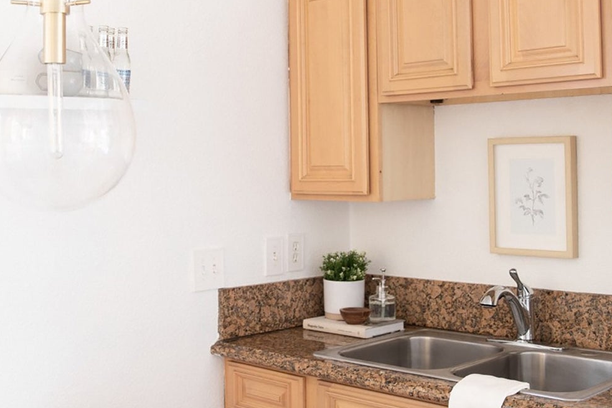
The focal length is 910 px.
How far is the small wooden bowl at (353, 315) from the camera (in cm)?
290.8
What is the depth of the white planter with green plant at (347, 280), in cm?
307.0
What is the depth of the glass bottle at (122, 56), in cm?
246.3
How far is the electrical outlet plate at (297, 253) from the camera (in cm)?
311.9
